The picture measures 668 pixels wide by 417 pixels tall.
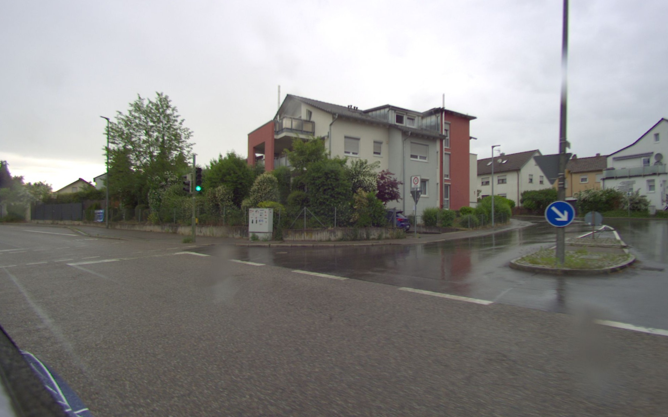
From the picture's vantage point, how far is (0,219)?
1669 inches

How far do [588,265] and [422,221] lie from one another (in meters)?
17.4

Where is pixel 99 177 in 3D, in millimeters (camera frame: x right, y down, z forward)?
(-47322, -6148, 69584)

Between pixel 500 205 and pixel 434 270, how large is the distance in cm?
727

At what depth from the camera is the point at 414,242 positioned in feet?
55.2

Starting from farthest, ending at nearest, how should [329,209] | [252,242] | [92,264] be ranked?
[329,209]
[252,242]
[92,264]

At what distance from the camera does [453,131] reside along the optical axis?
32240 millimetres

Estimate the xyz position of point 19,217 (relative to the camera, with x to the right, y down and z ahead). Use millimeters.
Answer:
(-37535, 1091, 41058)

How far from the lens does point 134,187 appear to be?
84.7 ft

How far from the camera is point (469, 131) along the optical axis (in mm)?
33670

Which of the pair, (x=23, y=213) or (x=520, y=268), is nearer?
(x=520, y=268)

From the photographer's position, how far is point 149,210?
23.5 metres

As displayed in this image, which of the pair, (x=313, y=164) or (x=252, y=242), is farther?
(x=313, y=164)

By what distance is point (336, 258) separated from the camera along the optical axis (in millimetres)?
16372

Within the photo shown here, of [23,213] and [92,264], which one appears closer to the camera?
[92,264]

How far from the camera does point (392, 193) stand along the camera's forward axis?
19308 millimetres

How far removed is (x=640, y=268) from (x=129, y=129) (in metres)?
30.3

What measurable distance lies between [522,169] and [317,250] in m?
47.1

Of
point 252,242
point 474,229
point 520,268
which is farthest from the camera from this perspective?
point 474,229

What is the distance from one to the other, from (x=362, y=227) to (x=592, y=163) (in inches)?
2398

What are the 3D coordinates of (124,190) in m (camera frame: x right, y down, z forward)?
(-16.21, -1.32, 26.71)

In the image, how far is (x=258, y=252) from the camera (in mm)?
16134

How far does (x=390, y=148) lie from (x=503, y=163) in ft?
122
